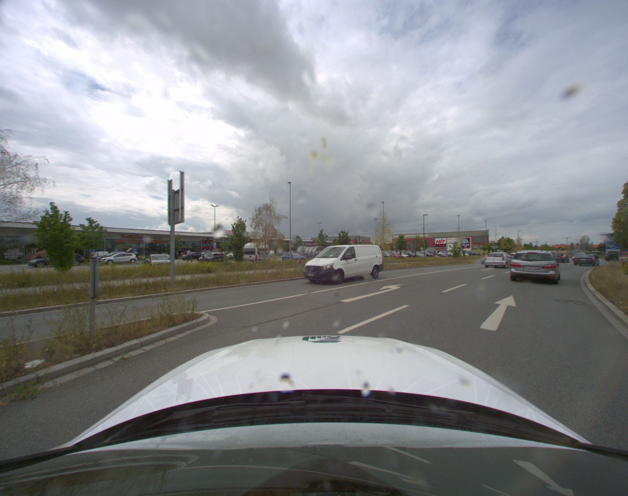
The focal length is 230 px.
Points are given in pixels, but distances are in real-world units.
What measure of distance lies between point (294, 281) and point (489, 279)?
32.9 feet

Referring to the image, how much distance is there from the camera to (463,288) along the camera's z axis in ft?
29.8

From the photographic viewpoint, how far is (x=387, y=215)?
33581 mm

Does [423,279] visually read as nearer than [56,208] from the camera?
Yes

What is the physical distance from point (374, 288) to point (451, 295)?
103 inches

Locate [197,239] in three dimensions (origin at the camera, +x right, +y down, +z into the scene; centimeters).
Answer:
(-3355, -194, 6522)

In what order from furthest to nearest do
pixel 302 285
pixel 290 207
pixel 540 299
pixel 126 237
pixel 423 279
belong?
pixel 126 237, pixel 290 207, pixel 423 279, pixel 302 285, pixel 540 299

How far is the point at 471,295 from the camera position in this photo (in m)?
7.93

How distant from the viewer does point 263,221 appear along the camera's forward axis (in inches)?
833

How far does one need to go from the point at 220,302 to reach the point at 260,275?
5675 mm

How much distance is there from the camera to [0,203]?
10327 mm

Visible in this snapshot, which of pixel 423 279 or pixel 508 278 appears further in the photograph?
pixel 508 278

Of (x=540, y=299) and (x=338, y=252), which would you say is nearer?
(x=540, y=299)

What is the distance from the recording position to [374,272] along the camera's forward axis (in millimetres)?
13358

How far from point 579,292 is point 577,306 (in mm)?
3406

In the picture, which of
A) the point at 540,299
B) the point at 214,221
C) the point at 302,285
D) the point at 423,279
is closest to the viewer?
the point at 540,299

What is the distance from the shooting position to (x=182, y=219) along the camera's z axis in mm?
9629

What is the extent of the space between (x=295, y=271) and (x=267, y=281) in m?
2.97

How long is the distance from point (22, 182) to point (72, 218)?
5.58m

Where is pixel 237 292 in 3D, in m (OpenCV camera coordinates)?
(-3.05, 1.69, 8.80)

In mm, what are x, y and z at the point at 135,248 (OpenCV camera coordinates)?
(-41068, 315, 52842)

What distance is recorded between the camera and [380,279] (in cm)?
1212

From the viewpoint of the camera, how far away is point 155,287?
9.45 meters
